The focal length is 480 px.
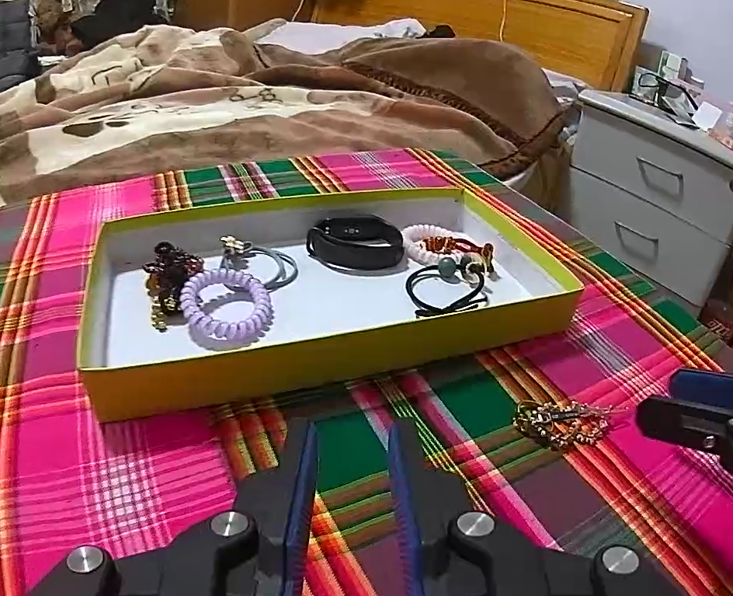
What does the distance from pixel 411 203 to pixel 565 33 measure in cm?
117.5

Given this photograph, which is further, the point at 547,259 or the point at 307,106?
the point at 307,106

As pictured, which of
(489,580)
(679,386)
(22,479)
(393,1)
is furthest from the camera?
(393,1)

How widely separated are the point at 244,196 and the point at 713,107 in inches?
40.42

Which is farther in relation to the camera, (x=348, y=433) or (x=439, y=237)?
(x=439, y=237)

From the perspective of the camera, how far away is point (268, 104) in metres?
0.928

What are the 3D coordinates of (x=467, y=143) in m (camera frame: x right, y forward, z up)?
(0.184, 0.823, 0.281)

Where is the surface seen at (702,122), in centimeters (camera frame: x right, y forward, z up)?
(73.7, 80.4, 38.8)

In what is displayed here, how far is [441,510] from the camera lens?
0.277 ft

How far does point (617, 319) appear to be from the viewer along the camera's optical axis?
31.0cm

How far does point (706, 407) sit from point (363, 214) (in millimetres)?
271

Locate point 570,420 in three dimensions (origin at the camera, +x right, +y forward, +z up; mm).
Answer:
(105, 225, -63)

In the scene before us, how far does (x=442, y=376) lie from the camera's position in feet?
0.812

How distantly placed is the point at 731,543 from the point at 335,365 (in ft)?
0.735

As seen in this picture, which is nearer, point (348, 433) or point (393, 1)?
point (348, 433)

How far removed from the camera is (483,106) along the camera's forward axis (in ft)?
2.966

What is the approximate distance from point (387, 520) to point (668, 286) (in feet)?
2.963

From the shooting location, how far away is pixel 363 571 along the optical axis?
0.156 meters

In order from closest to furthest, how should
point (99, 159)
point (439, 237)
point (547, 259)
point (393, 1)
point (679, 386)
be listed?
point (679, 386) → point (547, 259) → point (439, 237) → point (99, 159) → point (393, 1)

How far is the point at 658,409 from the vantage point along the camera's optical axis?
0.535ft

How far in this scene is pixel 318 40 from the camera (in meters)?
1.492

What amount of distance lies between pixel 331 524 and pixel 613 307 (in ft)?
0.858

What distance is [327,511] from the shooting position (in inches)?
6.92
